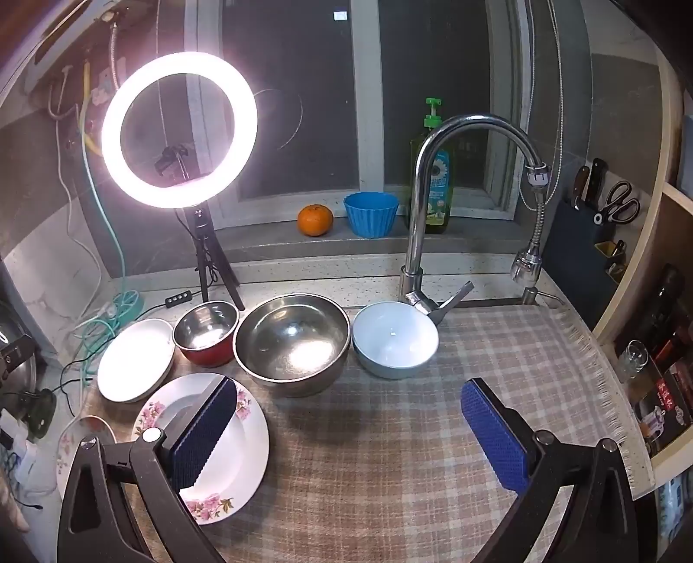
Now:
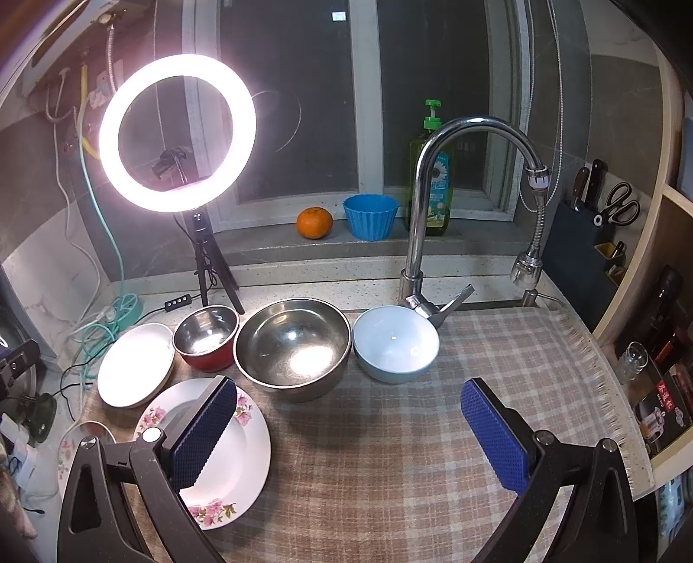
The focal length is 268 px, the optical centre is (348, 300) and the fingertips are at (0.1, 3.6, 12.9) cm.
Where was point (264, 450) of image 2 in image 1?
[263, 445]
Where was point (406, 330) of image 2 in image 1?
[405, 326]
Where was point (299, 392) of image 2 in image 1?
[298, 387]
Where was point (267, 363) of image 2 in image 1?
[266, 357]
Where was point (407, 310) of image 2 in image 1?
[406, 306]
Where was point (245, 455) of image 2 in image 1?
[244, 449]
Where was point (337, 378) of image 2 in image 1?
[336, 373]
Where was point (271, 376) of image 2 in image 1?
[271, 371]
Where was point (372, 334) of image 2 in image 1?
[371, 329]
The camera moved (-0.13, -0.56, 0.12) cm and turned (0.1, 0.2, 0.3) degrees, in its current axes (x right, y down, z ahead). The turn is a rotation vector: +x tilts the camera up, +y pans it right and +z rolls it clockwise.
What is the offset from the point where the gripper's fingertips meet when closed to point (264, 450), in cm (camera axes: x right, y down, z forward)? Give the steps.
Same point in image 1: (263, 445)
Lens distortion: too large to triangulate
Estimated depth ≈ 24.6 cm
Right of the camera ≈ -9.0 cm
Down from the camera ≈ 16.1 cm
Offset = (right, down, depth) − fingertips = (-9.0, 16.1, 24.6) − (0.1, 3.6, 12.9) = (-9.1, 12.5, 11.7) cm
Between the fingers? no
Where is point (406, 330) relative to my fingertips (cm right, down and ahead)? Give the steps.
Same point in image 1: (405, 326)
Lens distortion: small
With the camera's turn undone = (405, 326) rotated by (-0.1, -0.2, -0.3) degrees = (404, 326)
Parallax in y = 326 − 330 = -4 px, too small to triangulate
Estimated depth ≈ 35.5 cm
Right of the camera ≈ 7.9 cm
Down from the camera ≈ 4.0 cm
Offset = (right, down, depth) − fingertips = (7.9, 4.0, 35.5) − (0.1, 3.6, 12.9) = (7.8, 0.4, 22.6) cm
Between the fingers? no
